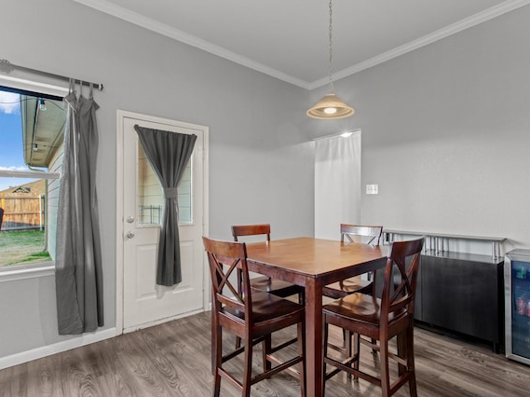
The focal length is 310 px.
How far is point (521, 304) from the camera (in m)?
2.426
